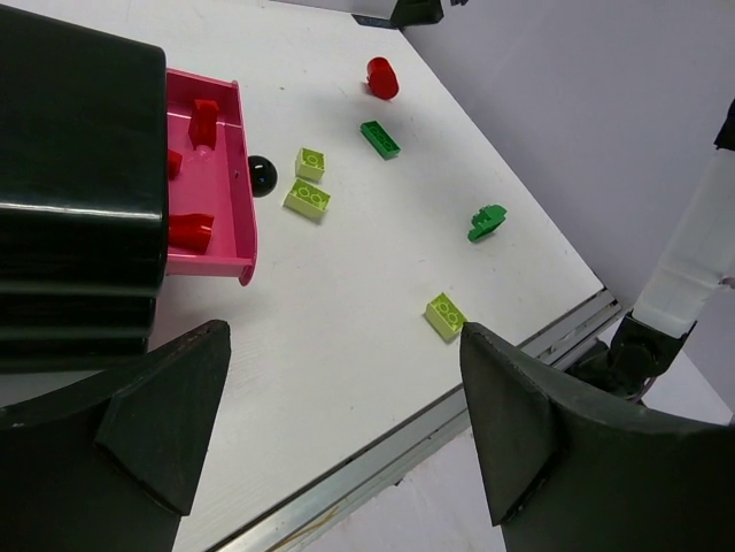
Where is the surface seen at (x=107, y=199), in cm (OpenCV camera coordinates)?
(-13.2, -4.3, 23.6)

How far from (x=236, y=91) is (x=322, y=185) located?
239 millimetres

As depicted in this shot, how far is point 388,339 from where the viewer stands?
505 mm

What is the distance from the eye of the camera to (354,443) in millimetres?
424

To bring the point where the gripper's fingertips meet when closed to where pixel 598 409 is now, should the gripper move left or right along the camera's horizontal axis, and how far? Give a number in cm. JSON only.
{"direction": "right", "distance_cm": 4.5}

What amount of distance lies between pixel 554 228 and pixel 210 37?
638 mm

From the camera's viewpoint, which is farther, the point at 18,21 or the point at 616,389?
the point at 616,389

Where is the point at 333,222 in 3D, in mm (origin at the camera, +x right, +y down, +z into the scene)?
(-31, -72, 562)

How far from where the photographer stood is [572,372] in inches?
23.84

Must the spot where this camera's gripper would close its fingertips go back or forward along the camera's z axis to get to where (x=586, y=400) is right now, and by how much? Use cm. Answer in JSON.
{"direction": "back", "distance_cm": 6.9}

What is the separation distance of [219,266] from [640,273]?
761 millimetres

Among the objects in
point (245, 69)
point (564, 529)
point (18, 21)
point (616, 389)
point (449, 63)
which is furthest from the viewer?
point (449, 63)

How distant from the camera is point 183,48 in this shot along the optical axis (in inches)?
23.87

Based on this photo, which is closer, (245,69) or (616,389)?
(616,389)

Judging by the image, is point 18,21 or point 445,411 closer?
point 18,21

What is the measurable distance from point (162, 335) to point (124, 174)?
18.9 cm

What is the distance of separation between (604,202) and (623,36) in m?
0.264

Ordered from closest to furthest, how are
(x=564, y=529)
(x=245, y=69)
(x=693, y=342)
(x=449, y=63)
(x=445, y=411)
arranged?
(x=564, y=529)
(x=445, y=411)
(x=245, y=69)
(x=693, y=342)
(x=449, y=63)

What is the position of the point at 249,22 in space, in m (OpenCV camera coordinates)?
(-0.173, -0.408, 0.708)

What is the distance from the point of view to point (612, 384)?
558 millimetres

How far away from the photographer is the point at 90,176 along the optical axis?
237mm

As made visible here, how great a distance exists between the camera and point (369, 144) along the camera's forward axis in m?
0.681

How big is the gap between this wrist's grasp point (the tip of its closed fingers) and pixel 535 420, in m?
0.077

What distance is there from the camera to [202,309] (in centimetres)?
42.6

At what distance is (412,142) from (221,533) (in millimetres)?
611

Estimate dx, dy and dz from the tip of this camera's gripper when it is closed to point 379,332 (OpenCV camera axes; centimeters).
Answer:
(2.8, 4.2, 35.5)

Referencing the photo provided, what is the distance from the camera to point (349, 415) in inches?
17.19
